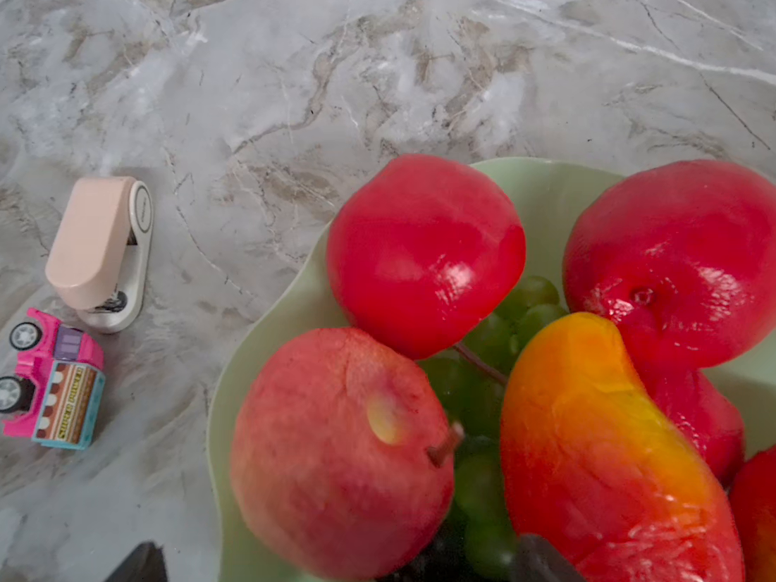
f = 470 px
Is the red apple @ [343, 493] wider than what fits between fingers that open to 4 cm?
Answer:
Yes
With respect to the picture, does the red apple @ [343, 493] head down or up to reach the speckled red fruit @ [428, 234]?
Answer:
Up
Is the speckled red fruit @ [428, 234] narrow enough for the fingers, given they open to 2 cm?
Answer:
No
